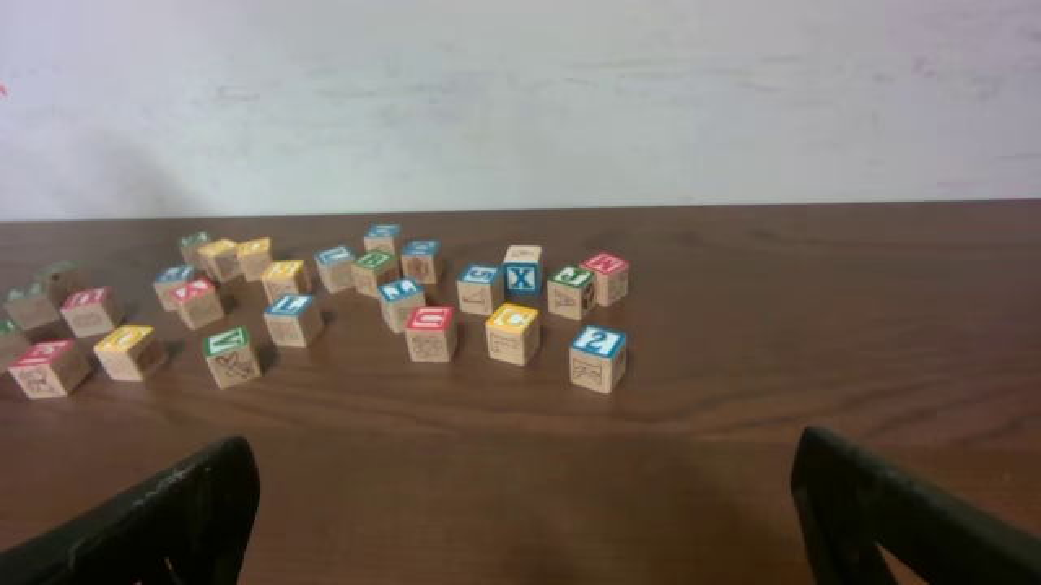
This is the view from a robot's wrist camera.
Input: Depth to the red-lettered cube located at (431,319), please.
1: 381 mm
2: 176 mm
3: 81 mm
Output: 1
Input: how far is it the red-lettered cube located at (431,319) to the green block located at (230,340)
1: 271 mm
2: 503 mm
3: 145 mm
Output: 3
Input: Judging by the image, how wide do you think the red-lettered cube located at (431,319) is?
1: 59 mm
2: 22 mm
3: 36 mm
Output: 3
